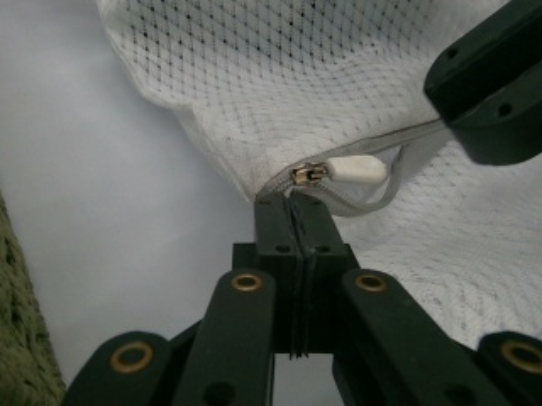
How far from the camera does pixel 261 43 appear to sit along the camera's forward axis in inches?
8.28

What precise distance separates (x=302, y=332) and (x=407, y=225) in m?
0.103

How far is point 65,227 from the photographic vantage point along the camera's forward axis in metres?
0.145

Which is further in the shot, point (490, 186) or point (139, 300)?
point (490, 186)

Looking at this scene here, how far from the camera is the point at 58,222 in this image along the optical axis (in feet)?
0.479

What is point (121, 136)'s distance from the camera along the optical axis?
0.181m

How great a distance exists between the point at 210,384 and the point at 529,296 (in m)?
0.143

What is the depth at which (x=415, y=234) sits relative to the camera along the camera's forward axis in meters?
0.164

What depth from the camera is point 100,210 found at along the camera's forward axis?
0.152 m

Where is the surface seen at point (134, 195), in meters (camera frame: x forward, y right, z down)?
(0.159, -0.060, -0.003)

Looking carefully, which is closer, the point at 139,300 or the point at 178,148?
the point at 139,300

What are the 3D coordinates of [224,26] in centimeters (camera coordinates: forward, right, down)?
(19.9, -2.6, -9.7)

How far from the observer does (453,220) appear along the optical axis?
17.1 cm

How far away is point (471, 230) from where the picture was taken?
169 millimetres

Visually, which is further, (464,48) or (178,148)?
(178,148)

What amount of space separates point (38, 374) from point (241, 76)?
0.172 m

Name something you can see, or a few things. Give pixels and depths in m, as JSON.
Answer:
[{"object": "metal slider", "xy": [309, 175], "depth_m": 0.106}]

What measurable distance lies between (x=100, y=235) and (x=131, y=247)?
1.4 cm
